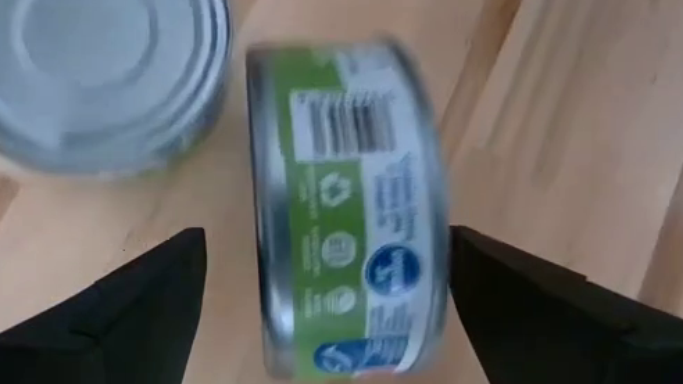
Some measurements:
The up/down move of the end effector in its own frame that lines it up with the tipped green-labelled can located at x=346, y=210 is 22 mm up.
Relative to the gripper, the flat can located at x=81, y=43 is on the left.
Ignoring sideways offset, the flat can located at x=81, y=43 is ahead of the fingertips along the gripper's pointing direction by 40 mm.
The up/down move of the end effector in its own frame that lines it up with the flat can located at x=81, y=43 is 44 mm up.
